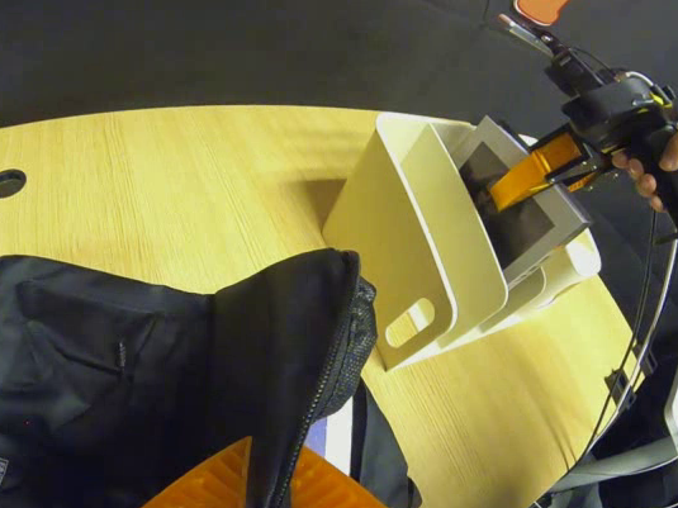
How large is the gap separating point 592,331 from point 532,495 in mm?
391

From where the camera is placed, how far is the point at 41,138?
1.396ft

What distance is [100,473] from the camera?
21.1cm

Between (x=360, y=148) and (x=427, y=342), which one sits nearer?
(x=427, y=342)

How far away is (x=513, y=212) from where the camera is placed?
40.8cm

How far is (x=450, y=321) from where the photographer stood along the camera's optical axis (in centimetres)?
34.7

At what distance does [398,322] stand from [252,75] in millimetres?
444

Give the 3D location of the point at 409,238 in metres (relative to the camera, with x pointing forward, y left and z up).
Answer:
(0.386, -0.069, 0.017)

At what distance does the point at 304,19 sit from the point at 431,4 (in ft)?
0.700

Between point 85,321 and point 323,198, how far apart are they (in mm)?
369

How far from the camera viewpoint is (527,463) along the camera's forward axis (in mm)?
433

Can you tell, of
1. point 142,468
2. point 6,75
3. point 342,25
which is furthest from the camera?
point 342,25

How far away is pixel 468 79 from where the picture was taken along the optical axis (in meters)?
0.703

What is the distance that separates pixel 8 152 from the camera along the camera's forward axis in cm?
39.1

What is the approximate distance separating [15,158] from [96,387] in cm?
38.1

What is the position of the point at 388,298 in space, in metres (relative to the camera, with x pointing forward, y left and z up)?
(0.429, -0.054, -0.053)

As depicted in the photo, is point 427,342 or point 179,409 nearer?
point 179,409

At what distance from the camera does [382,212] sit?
419 mm

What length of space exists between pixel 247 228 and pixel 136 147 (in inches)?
8.17

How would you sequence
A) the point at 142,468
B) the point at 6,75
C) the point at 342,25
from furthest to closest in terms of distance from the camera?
the point at 342,25
the point at 6,75
the point at 142,468

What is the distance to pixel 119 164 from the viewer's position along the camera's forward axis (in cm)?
45.4

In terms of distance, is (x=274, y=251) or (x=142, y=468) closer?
(x=142, y=468)

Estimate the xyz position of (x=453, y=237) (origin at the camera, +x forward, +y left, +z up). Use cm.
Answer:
(41.0, -11.9, 2.1)
